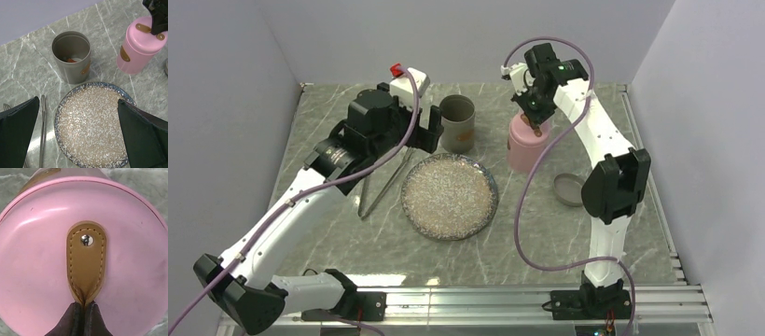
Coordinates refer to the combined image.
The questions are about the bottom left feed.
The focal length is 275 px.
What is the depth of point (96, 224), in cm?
12.7
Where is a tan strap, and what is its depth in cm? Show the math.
Position in the image: (86, 258)
Opposite edges: (66, 263), (105, 263)
Span in the image = 105 - 66 = 39 px
Actual span ≈ 1.9 cm
Depth = focal length · actual span / span in the image = 275 · 1.9 / 39 = 13.4 cm
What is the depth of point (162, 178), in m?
0.29
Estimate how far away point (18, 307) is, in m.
0.15
